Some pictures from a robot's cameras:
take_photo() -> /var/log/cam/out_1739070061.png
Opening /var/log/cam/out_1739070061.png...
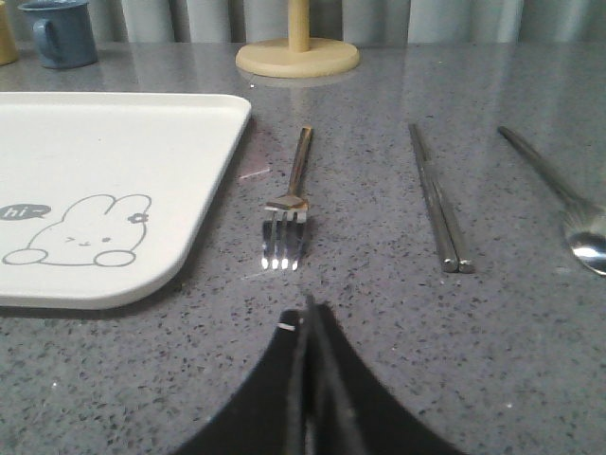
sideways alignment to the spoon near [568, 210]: Right: 15.0cm.
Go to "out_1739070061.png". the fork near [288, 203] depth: 24.3cm.
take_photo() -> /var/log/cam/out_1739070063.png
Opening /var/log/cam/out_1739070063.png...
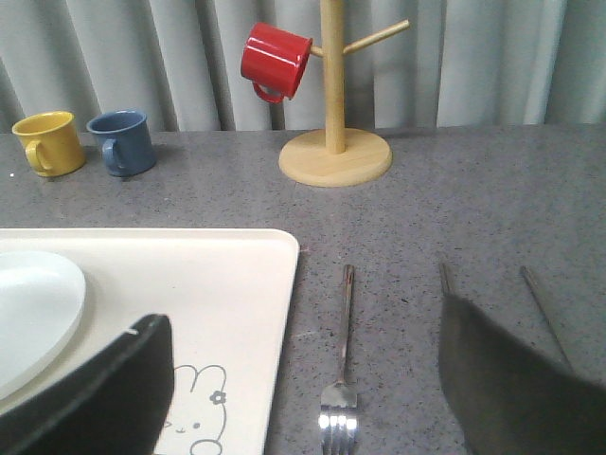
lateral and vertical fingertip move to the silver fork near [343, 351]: Right: 2.9cm / down: 15.0cm.
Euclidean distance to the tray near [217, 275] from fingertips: 33.2cm.
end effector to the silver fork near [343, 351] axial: 20.1cm.
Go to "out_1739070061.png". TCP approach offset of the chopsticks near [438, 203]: 16.2cm.
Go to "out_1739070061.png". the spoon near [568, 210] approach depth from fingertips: 15.8cm.
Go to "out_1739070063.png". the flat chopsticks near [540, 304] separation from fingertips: 33.0cm.
